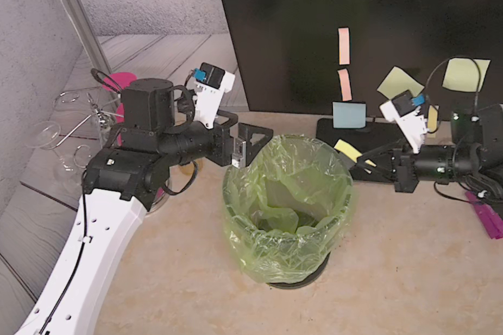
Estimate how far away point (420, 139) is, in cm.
63.3
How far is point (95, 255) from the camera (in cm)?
43.4
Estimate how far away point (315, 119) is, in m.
1.20
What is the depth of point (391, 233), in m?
0.97
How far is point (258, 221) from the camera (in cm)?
92.3
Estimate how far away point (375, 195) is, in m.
1.04
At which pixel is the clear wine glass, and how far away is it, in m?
(46, 133), 0.803 m
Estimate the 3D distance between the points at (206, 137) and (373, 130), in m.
0.63
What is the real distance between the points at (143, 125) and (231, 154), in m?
0.14
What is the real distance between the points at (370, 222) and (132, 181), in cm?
65.0
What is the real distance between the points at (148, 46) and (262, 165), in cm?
53.2
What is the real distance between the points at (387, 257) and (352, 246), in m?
0.08
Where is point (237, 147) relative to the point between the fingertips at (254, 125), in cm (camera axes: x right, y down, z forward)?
-1.7, 3.7, -8.7
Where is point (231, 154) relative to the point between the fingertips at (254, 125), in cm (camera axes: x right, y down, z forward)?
-2.7, 4.7, -8.1
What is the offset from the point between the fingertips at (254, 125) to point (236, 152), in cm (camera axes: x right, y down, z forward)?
-1.9, 4.4, -8.4
